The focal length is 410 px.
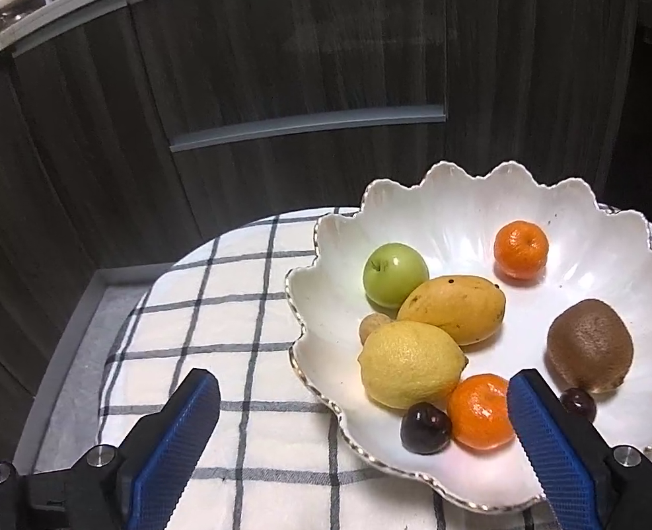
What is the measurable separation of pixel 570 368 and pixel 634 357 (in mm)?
68

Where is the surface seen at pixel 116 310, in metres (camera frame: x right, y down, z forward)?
(-0.615, 0.131, 1.073)

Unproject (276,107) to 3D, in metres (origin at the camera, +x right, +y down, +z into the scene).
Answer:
(-0.104, -0.315, 0.769)

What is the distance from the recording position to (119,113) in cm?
76.5

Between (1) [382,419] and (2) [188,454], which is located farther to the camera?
(1) [382,419]

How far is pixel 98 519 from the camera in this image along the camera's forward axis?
0.175 ft

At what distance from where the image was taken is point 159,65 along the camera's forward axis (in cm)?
69.9

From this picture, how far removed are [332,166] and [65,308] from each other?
798mm

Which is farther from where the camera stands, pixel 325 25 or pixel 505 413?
pixel 325 25

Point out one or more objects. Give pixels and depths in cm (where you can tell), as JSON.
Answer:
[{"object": "lemon", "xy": [409, 364], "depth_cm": 22.1}, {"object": "small brown fruit", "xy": [372, 325]}, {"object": "white scalloped bowl", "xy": [619, 237], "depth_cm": 26.8}, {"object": "green apple", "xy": [397, 271], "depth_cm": 28.5}, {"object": "kiwi", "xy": [590, 345], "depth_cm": 20.8}, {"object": "mango", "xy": [453, 308], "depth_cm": 25.5}]

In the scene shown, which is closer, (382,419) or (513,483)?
(513,483)

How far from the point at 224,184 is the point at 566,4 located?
2.695 feet

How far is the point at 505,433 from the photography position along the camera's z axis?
202mm

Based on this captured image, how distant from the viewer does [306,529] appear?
0.20 m

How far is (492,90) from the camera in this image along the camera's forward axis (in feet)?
2.32

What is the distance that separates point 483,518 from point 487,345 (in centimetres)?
12.6

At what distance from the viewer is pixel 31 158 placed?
797mm

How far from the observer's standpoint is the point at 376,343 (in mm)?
234
